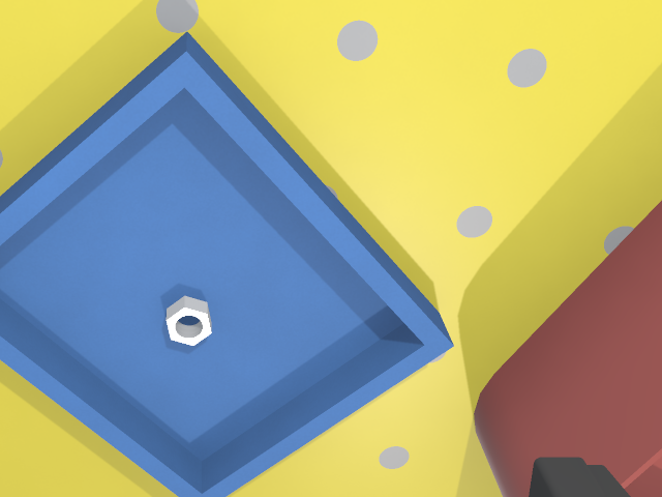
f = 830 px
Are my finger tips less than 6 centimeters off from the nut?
No.

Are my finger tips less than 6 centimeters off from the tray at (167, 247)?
No.

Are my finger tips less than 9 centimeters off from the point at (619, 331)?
No.

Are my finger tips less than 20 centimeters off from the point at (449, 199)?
Yes.

